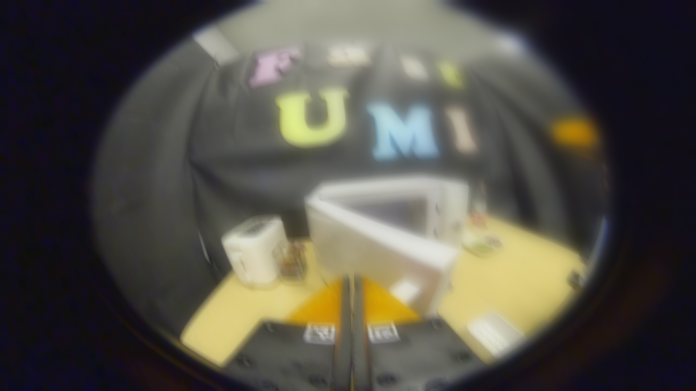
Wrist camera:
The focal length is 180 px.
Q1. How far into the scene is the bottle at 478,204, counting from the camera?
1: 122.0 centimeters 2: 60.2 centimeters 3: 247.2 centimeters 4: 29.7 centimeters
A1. 2

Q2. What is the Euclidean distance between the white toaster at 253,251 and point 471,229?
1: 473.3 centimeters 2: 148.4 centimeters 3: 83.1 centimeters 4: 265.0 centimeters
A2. 3

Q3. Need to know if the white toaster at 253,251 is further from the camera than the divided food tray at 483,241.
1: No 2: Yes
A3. 1

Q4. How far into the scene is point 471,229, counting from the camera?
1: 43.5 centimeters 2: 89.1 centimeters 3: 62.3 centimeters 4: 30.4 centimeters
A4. 3

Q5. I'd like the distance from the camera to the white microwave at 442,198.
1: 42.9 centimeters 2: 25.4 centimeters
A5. 1

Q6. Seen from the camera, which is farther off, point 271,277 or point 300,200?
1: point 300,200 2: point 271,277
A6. 1

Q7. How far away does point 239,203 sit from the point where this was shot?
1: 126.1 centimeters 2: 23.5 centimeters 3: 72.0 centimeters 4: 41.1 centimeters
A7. 3

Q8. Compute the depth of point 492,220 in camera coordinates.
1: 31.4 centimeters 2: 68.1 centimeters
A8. 2

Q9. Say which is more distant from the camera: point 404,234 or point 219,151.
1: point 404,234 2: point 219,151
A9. 2

